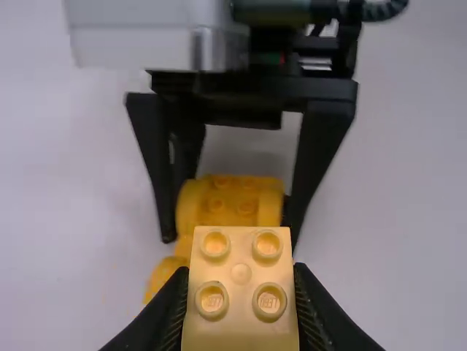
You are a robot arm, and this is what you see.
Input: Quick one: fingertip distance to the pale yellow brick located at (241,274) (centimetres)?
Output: About 0.4 cm straight-line.
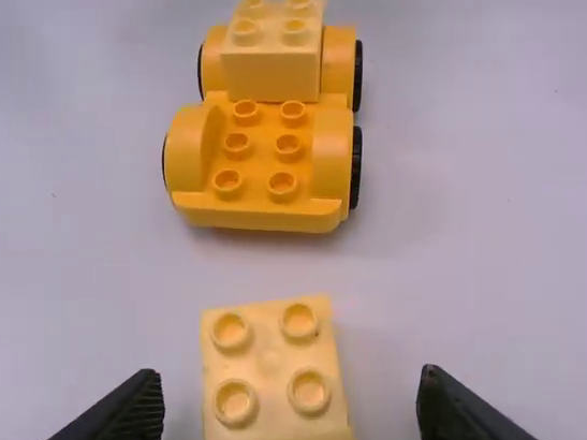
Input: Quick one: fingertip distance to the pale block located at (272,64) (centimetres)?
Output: About 10.0 cm straight-line.
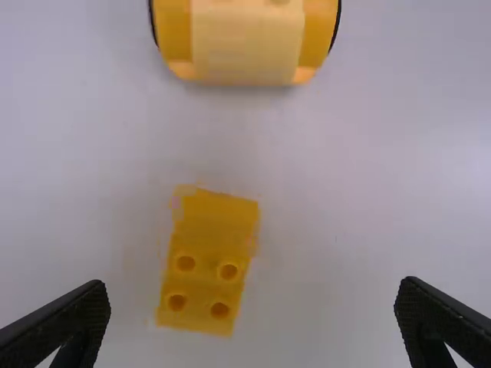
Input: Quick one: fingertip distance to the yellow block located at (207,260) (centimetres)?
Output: About 2.4 cm straight-line.
